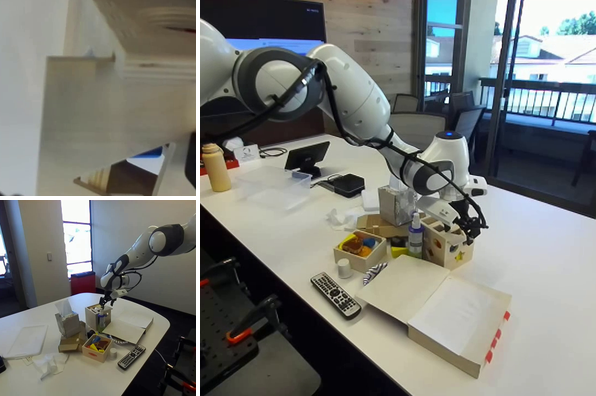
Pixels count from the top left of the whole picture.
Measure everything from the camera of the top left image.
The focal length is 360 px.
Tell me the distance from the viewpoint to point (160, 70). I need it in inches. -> Approx. 5.3 in.
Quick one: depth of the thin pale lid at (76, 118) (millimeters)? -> Approx. 151 mm.
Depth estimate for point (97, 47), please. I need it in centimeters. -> Approx. 17.4 cm.
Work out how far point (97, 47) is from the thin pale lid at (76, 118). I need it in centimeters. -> Approx. 4.0 cm.
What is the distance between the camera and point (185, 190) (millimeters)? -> Approx. 186 mm.
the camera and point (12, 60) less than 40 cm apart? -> Yep.
